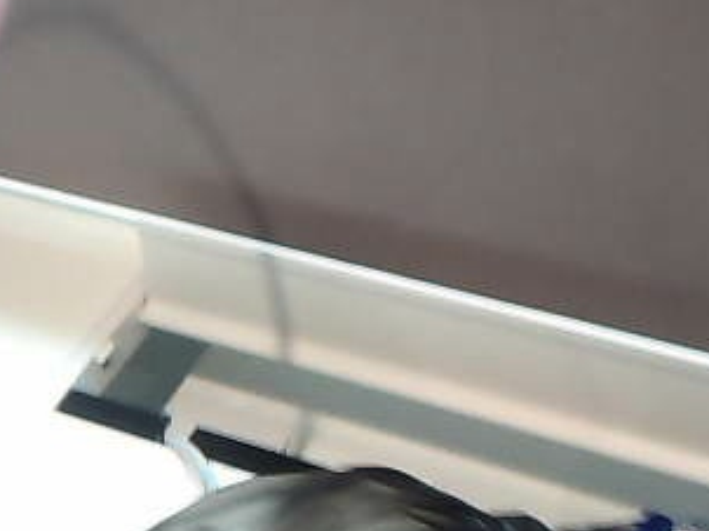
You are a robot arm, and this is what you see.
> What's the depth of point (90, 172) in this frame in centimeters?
65.0
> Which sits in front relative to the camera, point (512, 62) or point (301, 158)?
point (512, 62)
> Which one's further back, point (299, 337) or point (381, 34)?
point (299, 337)
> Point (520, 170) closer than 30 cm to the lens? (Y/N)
N
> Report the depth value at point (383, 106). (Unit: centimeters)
50.5
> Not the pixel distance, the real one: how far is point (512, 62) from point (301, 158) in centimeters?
14.6
